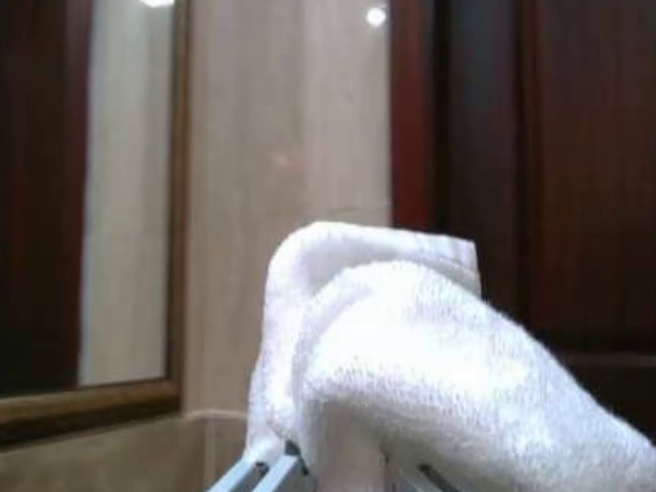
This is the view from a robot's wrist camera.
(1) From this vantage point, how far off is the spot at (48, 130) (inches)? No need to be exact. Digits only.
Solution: 53
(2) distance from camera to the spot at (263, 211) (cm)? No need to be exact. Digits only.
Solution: 98
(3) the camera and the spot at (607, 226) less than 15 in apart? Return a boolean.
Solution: false
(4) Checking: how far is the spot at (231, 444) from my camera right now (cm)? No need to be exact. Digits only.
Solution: 92
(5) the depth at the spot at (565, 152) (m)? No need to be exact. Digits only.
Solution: 0.86
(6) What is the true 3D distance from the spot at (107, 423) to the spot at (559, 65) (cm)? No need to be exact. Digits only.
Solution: 86
